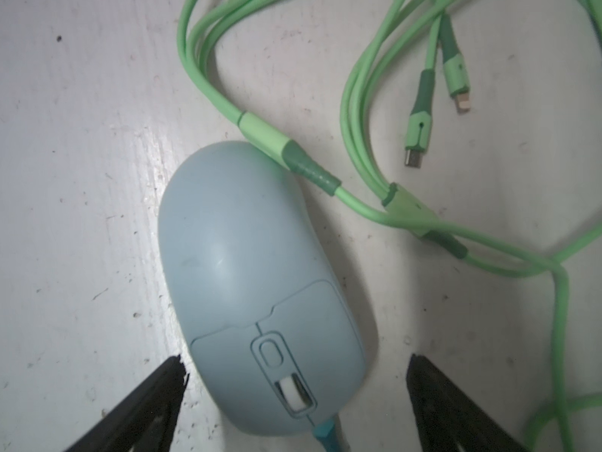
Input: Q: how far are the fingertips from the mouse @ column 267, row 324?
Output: 3.0 centimetres
